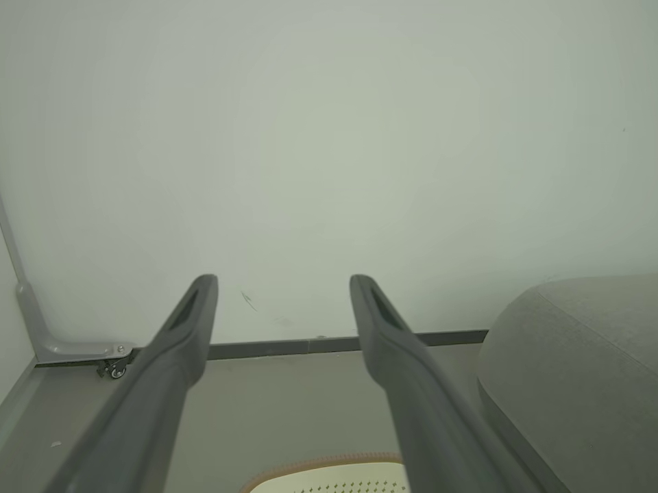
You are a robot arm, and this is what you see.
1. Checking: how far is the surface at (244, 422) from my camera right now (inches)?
Roughly 28.5 in.
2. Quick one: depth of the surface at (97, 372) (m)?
It's 0.772 m away.
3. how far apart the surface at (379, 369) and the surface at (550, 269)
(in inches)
I get 44.3 in.
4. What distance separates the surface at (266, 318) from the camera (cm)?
89.1 cm or so.
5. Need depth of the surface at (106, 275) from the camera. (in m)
The depth is 0.746 m.
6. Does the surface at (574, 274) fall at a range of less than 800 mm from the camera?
no
